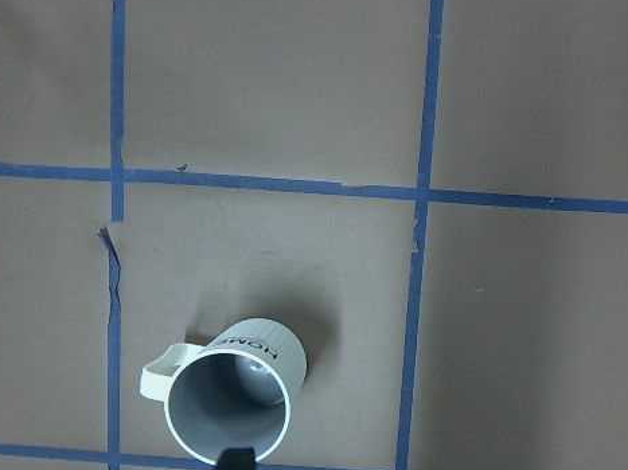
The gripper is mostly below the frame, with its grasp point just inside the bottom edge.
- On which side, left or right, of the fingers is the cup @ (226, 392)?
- left
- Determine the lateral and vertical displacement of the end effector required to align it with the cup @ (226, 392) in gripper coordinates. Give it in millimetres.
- left 148 millimetres, down 102 millimetres
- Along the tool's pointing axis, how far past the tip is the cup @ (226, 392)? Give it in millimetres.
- 327 millimetres
